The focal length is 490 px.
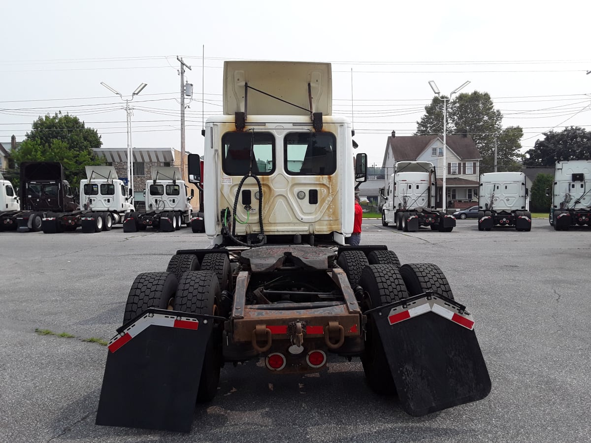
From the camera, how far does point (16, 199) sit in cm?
2744

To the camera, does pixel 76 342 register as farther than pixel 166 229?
No

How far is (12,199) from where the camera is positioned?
2703cm

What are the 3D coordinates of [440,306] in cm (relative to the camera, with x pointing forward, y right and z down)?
(358, 106, 62)

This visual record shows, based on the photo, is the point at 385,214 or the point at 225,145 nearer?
the point at 225,145

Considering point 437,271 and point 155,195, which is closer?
point 437,271

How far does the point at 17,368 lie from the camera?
4.94 m

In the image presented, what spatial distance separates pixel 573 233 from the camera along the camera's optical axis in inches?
904

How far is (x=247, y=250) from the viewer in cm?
532

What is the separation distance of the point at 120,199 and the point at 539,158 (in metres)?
68.5

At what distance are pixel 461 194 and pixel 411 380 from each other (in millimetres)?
61135

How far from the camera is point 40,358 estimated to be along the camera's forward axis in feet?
17.2

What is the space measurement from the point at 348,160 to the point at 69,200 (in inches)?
979

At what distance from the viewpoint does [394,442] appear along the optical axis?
11.0 feet

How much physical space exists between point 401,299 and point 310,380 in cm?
130

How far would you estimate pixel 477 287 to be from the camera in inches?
355

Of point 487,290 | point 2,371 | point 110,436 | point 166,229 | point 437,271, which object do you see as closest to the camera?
point 110,436

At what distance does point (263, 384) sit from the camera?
14.8ft

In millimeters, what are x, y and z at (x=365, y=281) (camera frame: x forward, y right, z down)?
(4180, 599, 511)

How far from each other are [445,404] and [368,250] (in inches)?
101

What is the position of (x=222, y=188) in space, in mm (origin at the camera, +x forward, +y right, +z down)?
(6441, -962, -437)

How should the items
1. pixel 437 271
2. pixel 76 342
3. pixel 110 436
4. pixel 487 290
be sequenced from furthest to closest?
pixel 487 290
pixel 76 342
pixel 437 271
pixel 110 436

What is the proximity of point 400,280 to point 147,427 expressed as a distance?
219cm
